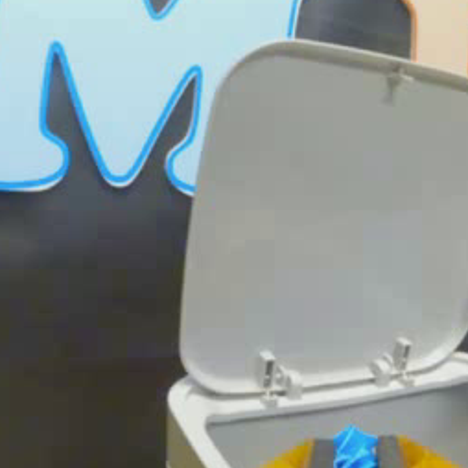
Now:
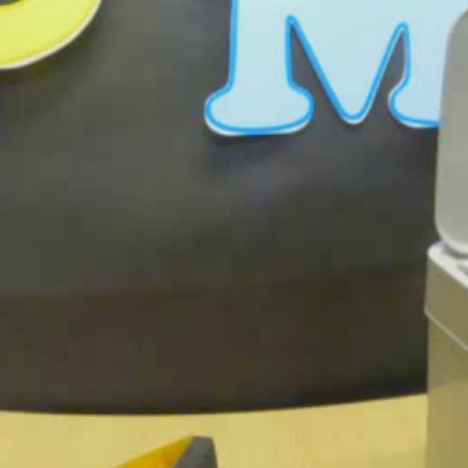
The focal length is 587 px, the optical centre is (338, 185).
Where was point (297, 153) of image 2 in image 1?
[47, 218]
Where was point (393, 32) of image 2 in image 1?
[182, 76]
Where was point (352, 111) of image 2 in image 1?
[118, 171]
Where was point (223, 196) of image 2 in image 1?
out of view
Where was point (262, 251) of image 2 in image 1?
out of view
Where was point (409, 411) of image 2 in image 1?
out of view
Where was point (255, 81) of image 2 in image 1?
out of view
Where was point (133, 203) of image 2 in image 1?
out of view
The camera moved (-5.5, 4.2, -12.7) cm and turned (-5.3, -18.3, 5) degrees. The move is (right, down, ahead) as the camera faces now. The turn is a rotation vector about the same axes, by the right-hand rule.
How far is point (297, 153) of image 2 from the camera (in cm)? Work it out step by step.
Same point in image 1: (47, 218)
Lens distortion: too large to triangulate
Depth ≈ 66.8 cm
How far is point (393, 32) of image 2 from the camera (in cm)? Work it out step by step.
Same point in image 1: (182, 76)
Lens distortion: too large to triangulate
Depth ≈ 68.4 cm
